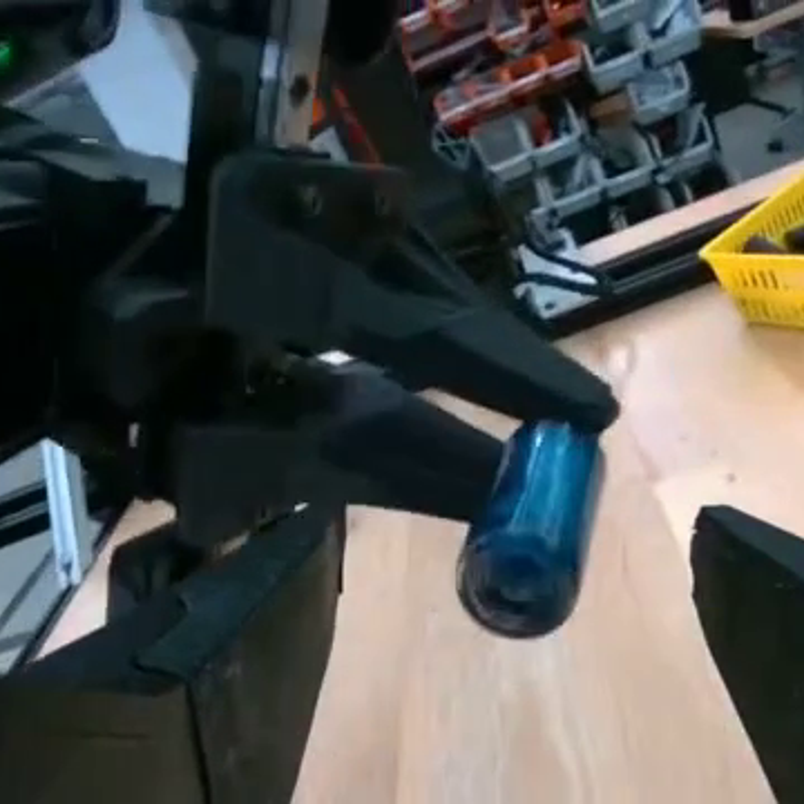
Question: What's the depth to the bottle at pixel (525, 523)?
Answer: 10.3cm.

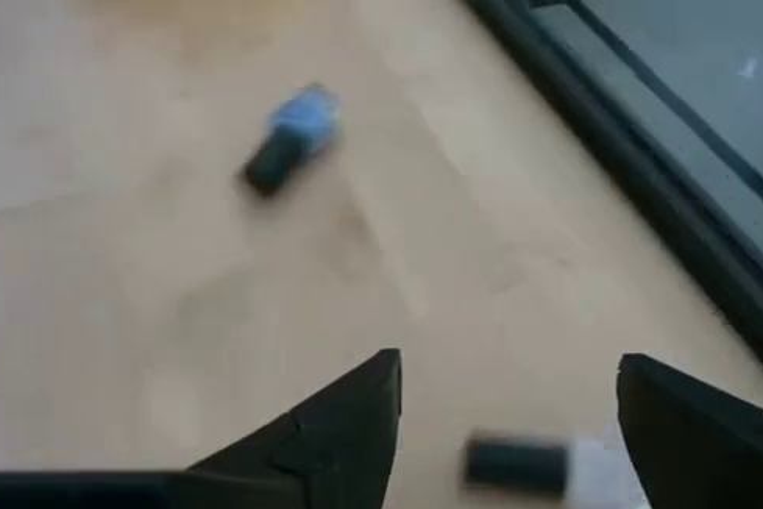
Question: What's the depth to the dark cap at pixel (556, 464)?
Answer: 14.9cm.

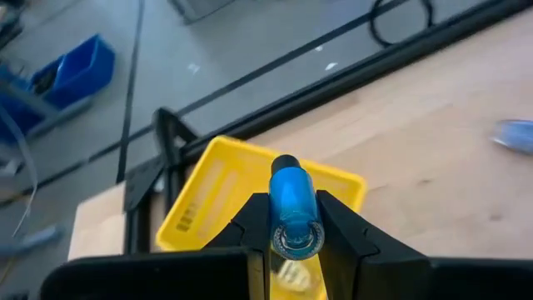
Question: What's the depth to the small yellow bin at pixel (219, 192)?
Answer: 28.1cm.

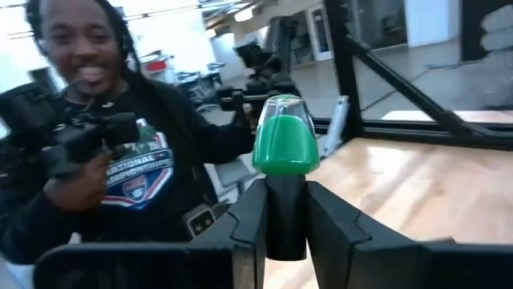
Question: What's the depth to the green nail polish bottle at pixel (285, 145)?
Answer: 9.5cm.

